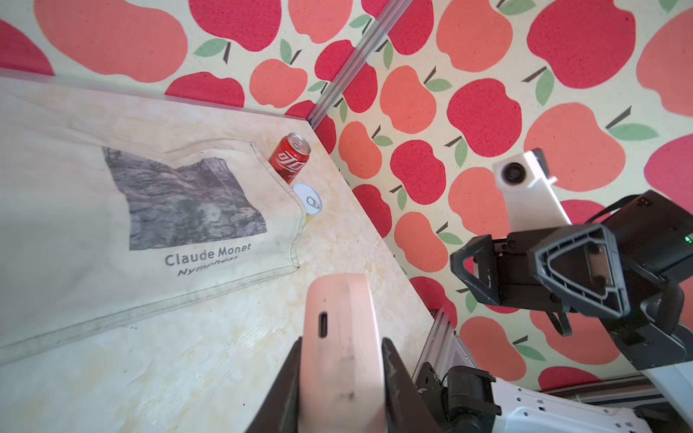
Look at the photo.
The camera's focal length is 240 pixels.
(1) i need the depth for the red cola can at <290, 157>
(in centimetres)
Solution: About 47.7 centimetres from the camera.
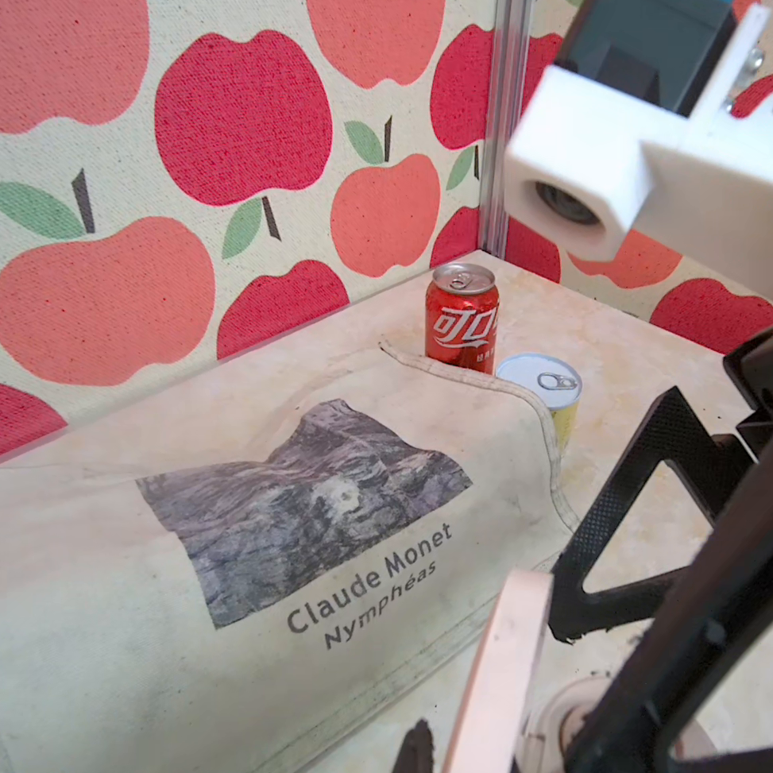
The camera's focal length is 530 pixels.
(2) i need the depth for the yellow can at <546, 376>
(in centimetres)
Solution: About 46.1 centimetres from the camera.
